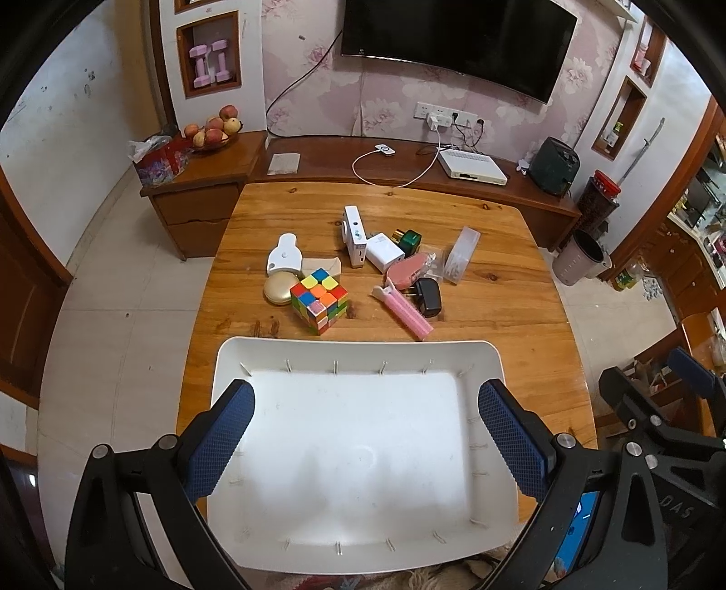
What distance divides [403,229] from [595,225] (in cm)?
161.9

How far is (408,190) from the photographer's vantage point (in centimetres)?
57.6

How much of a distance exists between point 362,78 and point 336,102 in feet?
0.587

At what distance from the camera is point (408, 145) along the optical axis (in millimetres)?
1260

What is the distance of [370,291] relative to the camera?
0.425m

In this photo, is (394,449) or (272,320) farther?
(272,320)

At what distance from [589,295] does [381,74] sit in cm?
177.5

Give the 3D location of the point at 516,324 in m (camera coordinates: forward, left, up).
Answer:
(0.424, -0.258, -0.036)

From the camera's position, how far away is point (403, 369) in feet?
1.169

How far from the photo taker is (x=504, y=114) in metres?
1.107

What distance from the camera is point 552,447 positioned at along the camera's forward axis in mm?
63

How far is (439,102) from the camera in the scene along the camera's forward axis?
1085 millimetres

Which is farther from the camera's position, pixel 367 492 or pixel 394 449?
pixel 394 449

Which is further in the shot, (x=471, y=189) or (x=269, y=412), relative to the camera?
(x=471, y=189)

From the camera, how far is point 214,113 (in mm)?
918

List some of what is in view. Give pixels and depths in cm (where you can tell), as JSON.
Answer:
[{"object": "colourful cube", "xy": [319, 299], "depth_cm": 34.6}, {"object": "clear case", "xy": [462, 254]}, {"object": "black charger", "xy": [429, 297], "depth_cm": 40.2}, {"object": "white router box", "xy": [472, 165], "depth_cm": 115.4}, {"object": "fruit bowl", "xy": [213, 131], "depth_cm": 83.3}, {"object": "gold disc", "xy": [279, 287], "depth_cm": 39.2}]

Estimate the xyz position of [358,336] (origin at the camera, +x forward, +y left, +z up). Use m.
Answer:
(0.384, 0.008, -0.045)

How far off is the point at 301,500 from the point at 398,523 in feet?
0.391
